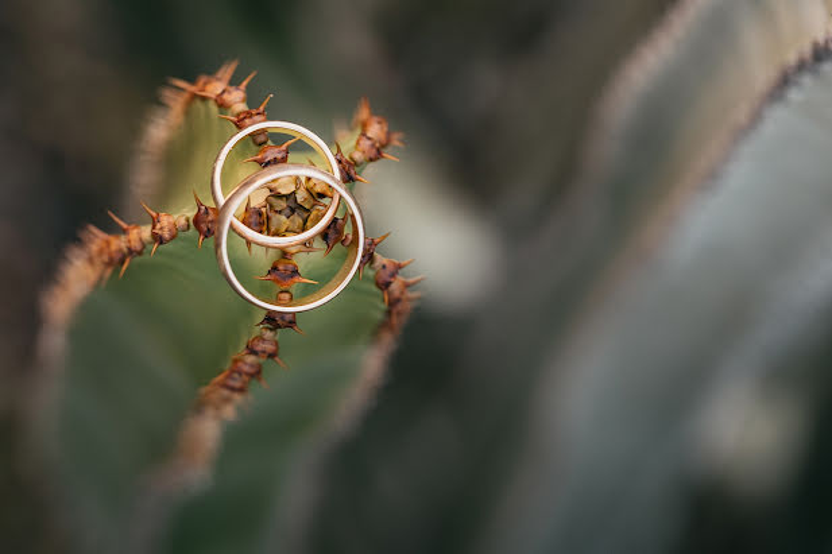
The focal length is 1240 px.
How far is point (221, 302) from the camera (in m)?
0.193
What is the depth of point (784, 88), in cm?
20.6
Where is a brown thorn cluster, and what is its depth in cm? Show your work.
Pixel: (219, 88)
Edge pixels: (169, 81), (244, 90)
Span in the image = √((244 − 169)² + (90 − 81)²) = 76 px
Physical span ≈ 1.2 cm
Distance = focal length × physical span ÷ span in the image = 1240 × 1.2 ÷ 76 = 19.6 cm
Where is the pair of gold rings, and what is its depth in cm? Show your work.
Pixel: (293, 239)
Edge pixels: (248, 127), (321, 305)
Span in the image = √((321 − 248)² + (305 − 127)²) = 192 px
Physical span ≈ 2.6 cm
Distance = focal length × physical span ÷ span in the image = 1240 × 2.6 ÷ 192 = 16.8 cm
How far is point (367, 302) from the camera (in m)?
0.198
